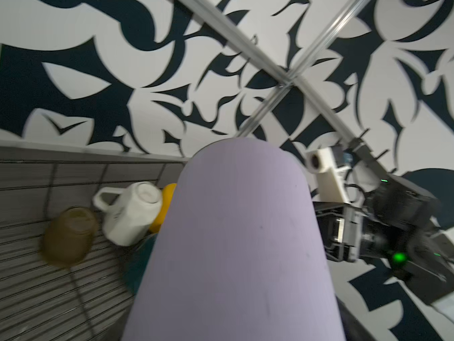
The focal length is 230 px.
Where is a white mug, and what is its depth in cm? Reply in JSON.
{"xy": [132, 213], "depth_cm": 40.3}
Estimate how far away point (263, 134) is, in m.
0.92
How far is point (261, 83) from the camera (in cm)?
80.2
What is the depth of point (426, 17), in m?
0.62
